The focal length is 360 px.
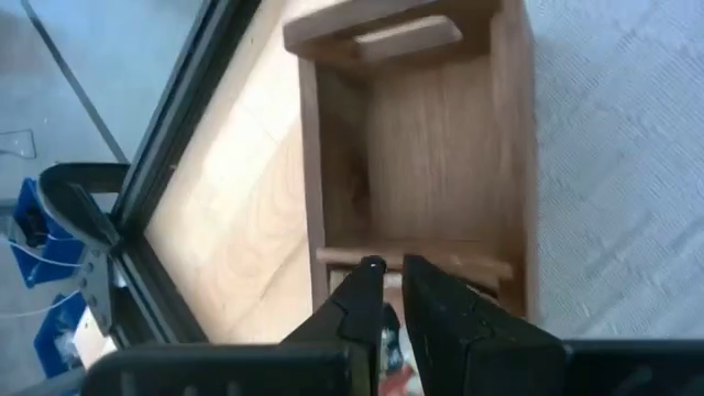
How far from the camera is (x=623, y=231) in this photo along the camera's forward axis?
0.406 ft

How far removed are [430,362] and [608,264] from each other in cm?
9.0

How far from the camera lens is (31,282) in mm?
2048

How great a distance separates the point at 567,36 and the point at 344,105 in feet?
0.286

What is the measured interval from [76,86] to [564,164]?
262.5cm

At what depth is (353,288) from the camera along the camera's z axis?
0.263ft

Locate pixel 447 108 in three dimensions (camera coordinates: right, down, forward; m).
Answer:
(0.038, -0.039, 0.148)

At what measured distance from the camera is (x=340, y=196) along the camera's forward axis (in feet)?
0.498

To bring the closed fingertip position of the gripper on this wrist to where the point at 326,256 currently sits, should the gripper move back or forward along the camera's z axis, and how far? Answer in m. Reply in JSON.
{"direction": "forward", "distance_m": 0.030}

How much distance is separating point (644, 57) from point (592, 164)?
0.037 meters

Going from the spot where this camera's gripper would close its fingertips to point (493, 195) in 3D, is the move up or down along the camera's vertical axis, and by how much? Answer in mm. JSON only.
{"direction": "up", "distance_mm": 22}

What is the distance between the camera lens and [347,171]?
15.5cm

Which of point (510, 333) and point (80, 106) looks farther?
point (80, 106)

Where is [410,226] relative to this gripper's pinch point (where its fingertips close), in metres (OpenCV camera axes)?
(0.015, -0.008, 0.050)

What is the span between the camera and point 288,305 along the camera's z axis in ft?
0.677

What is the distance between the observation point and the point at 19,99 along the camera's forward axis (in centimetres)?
240.2

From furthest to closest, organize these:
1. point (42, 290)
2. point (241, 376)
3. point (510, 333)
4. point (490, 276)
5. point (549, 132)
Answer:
point (42, 290)
point (549, 132)
point (490, 276)
point (510, 333)
point (241, 376)

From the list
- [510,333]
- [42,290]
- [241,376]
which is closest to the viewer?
[241,376]

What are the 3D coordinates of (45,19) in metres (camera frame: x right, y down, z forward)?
(-1.872, -1.104, 2.137)

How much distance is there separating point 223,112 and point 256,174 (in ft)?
0.152

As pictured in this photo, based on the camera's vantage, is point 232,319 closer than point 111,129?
Yes

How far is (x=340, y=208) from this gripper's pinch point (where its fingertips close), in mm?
48

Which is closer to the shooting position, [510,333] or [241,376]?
[241,376]

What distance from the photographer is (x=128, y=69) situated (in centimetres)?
174.7

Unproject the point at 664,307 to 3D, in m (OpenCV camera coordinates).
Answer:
(0.106, 0.036, 0.120)

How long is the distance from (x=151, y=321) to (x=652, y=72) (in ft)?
0.990

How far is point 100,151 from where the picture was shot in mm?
1941
